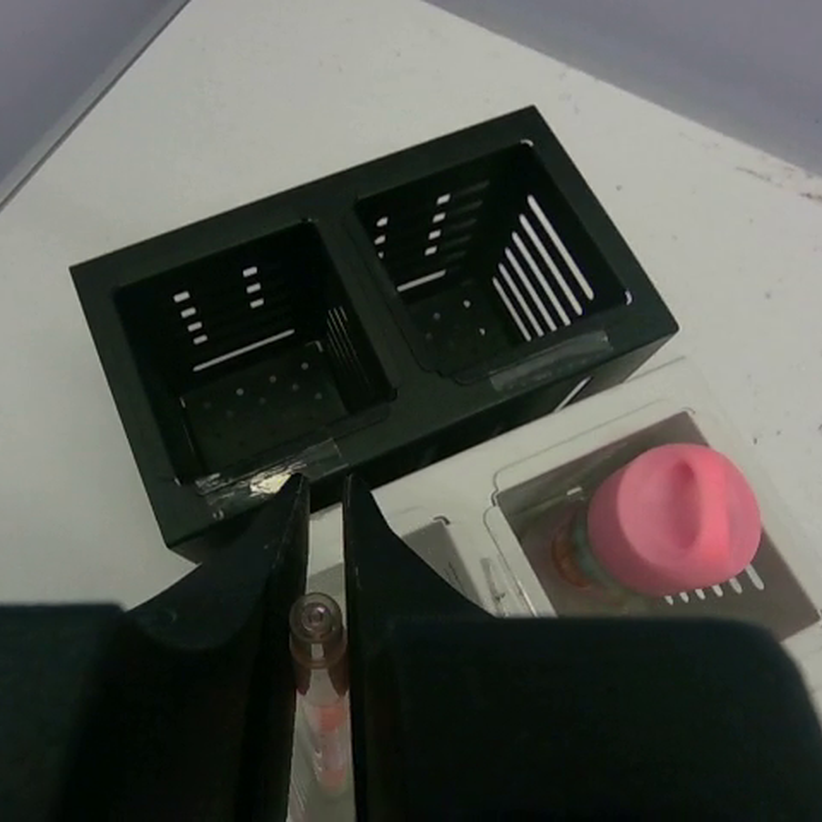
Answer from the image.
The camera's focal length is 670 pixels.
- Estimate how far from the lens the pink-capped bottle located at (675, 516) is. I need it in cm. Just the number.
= 18.4
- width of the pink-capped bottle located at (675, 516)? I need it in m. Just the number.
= 0.042
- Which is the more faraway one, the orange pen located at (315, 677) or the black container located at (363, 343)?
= black container
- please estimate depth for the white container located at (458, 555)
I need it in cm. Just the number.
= 20.1
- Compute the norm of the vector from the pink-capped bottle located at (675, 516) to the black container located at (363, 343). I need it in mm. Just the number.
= 113
